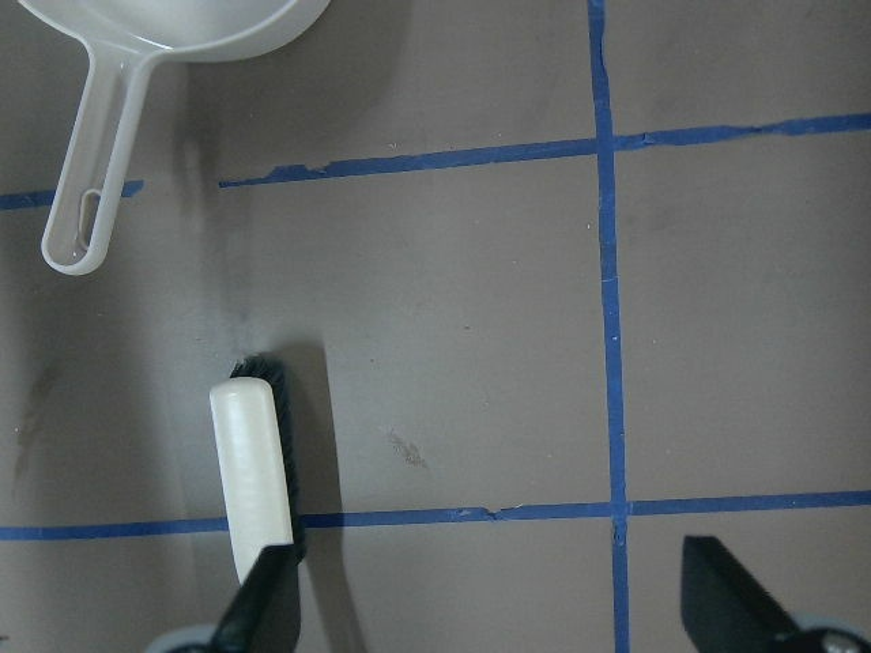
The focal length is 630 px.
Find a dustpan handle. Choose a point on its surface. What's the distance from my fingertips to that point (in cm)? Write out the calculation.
Where the fingertips would meet: at (484, 554), depth ≈ 16.0 cm
Dustpan handle: at (79, 225), depth ≈ 34.8 cm
Forward = object depth - fingertip depth = 34.8 - 16.0 = 18.8 cm
Right of the fingertips ≈ -21.0 cm
Down from the fingertips ≈ -11.4 cm
Distance = sqrt(forward^2 + right^2 + down^2) = sqrt(18.8^2 + (-21.0)^2 + (-11.4)^2) = 30.4 cm
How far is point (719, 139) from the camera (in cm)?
38.8
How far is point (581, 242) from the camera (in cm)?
40.3
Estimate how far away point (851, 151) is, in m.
0.383
